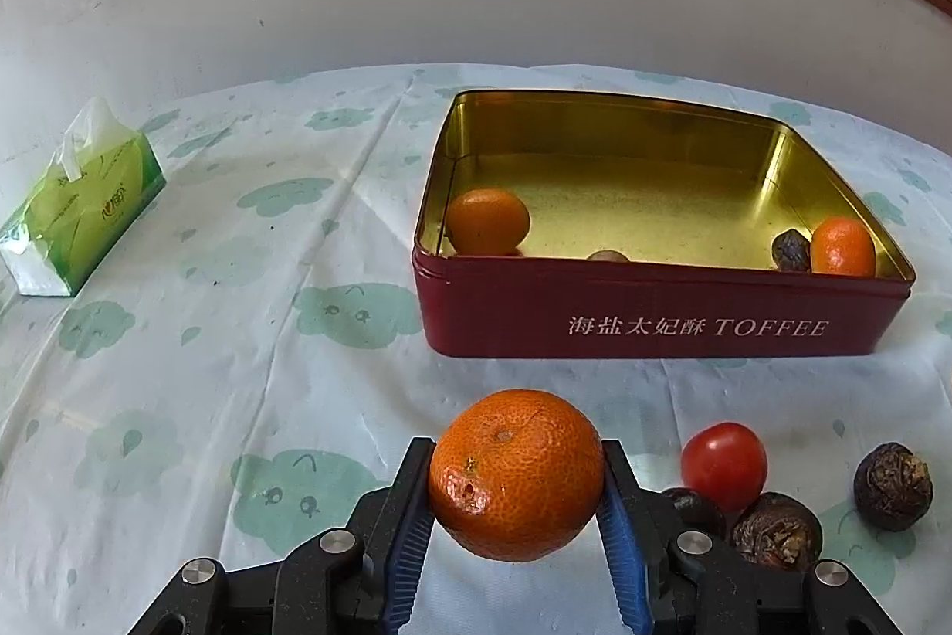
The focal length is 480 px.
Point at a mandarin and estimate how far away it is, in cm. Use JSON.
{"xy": [515, 473], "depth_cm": 9.4}
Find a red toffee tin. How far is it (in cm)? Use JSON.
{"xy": [657, 322], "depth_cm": 18.1}
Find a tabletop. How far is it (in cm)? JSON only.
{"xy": [201, 408], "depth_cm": 17.2}
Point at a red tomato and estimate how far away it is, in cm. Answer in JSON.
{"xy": [724, 466], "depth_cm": 13.8}
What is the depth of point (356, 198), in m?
0.276
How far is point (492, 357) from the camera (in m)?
0.195
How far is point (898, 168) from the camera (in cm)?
37.8
